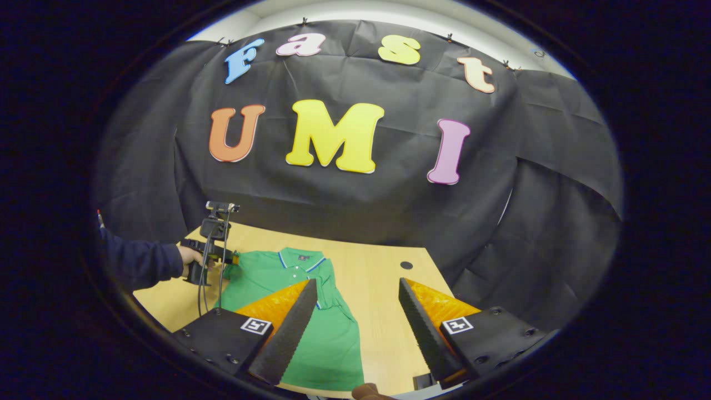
Is pixel (267, 86) nearer to the camera than the shirt located at (322, 338), or the other way round? Answer: shirt located at (322, 338)
In this photo, does pixel (432, 94) lie less than 200 mm from the point the shot was taken from? Answer yes or no. Answer: no
Quick check: how far is the shirt located at (322, 338) from pixel (432, 94)? Measure in mm. A rough figure will do. Leave out the unit. Answer: 997
What's the range from the camera to pixel (390, 239)? Measure in mm. A rough figure will do. Leave out the unit. Answer: 802
Give me the depth of pixel (336, 195). Measure in mm. A rough figure will do. Leave out the unit. Answer: 710
What is the depth value of pixel (219, 134)? Measure in mm. A rough figure will do. Leave out the unit. Answer: 587
How far away does pixel (342, 228) sit from the point where this was shot? Measure in mm. A rough figure will do. Leave out the unit. Answer: 773
What distance is pixel (463, 224) from the camera at? Measure in mm. A rough figure will do. Leave out the unit. Answer: 750
